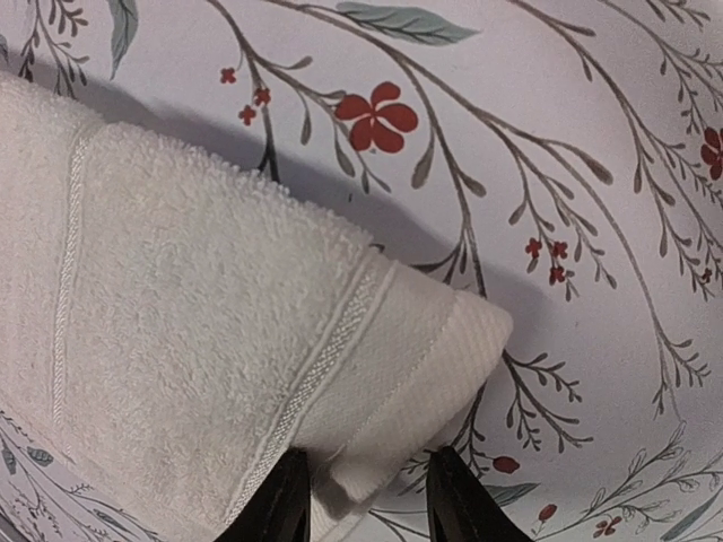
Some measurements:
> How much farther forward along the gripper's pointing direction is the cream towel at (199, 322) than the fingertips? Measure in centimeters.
0.6
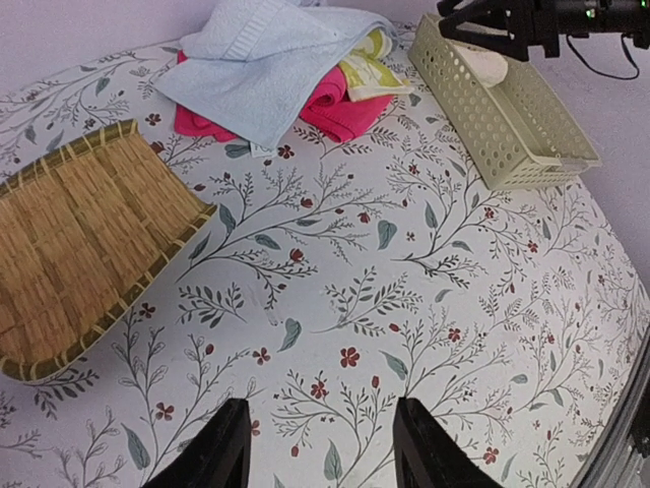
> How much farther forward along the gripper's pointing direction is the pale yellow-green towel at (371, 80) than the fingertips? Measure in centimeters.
33.3
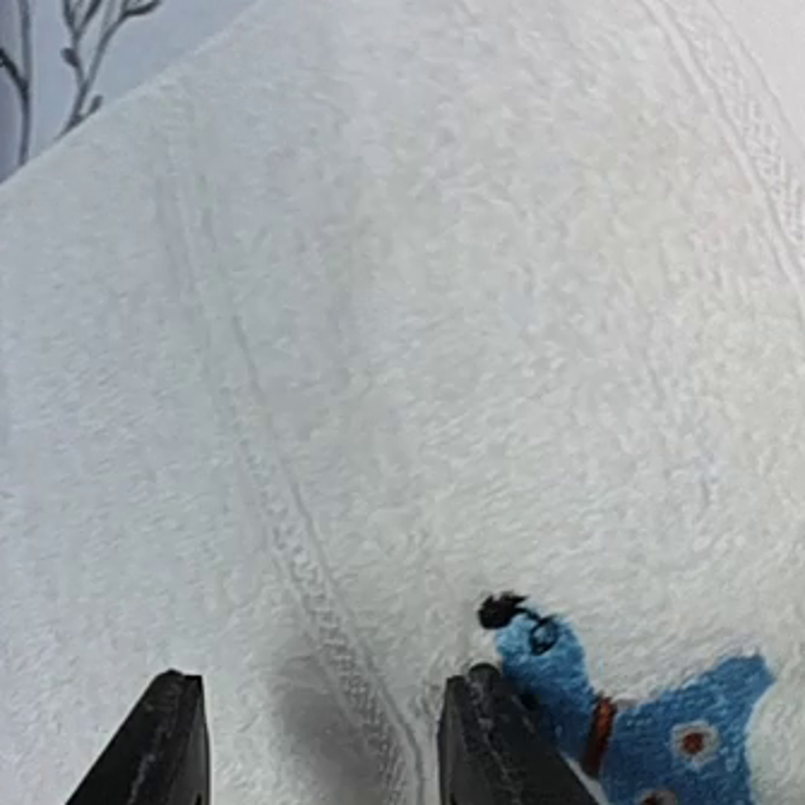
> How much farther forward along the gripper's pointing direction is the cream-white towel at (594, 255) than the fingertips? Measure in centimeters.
2.4
